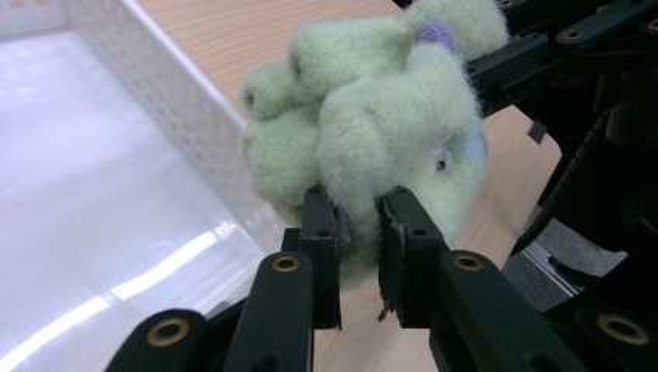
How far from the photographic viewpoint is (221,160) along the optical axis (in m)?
0.214

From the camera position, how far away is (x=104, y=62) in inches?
10.54

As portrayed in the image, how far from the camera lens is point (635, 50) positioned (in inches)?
4.56

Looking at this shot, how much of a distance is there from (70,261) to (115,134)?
0.095 meters

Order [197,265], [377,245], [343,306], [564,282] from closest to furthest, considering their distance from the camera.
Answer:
[377,245], [197,265], [343,306], [564,282]

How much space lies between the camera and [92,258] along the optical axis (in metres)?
0.198

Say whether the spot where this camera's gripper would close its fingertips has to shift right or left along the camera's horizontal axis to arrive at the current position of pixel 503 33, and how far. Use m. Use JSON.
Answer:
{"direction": "right", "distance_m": 0.061}

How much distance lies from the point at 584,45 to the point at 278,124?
4.39 inches

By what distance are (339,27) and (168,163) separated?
0.191 m

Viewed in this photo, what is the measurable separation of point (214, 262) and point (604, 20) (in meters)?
0.231

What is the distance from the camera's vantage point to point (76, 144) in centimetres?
22.9

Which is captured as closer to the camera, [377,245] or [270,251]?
[377,245]

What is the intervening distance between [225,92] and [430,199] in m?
0.252

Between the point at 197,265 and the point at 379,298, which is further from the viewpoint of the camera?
the point at 379,298

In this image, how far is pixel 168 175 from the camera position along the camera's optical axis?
24.1 cm

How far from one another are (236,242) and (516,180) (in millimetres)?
323

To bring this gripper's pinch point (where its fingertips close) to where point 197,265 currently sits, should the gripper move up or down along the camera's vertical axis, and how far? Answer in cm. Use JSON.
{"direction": "down", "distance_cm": 4.4}

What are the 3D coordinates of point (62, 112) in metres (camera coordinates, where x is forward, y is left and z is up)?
(0.237, 0.189, 0.053)

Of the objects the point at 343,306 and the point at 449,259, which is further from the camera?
the point at 343,306

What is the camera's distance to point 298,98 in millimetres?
98

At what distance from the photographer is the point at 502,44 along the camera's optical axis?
135mm

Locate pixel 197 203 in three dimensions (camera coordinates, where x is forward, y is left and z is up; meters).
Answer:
(0.238, 0.093, -0.012)

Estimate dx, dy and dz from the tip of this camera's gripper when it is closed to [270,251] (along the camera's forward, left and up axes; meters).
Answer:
(0.115, 0.049, -0.037)

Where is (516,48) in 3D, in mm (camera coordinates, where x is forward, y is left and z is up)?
(128, -72, 53)

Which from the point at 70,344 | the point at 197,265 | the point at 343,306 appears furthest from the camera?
the point at 343,306

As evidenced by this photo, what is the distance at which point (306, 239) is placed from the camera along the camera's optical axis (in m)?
0.067

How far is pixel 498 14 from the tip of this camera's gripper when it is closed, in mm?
99
